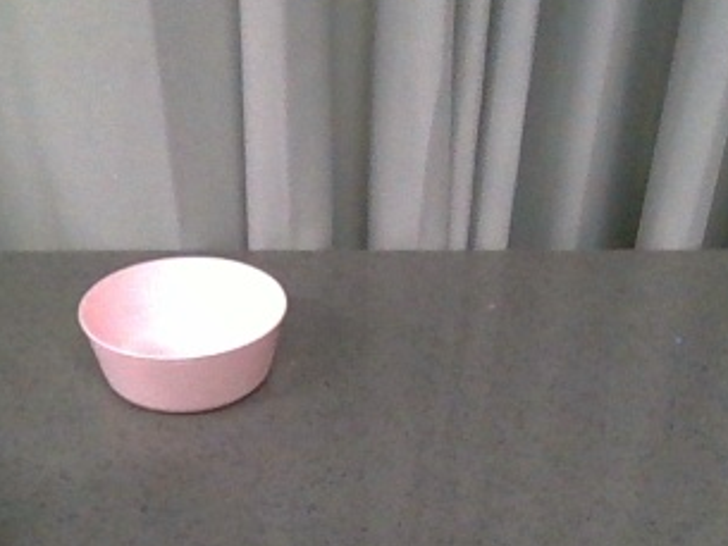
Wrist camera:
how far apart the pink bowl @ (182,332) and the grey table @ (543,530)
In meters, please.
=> 0.267 m
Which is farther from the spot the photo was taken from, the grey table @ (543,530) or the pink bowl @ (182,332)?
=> the pink bowl
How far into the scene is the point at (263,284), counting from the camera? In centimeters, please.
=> 58.4 cm
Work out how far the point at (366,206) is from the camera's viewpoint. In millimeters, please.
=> 738 mm
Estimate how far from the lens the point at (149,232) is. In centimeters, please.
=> 72.5 cm
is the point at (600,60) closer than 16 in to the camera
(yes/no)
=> no
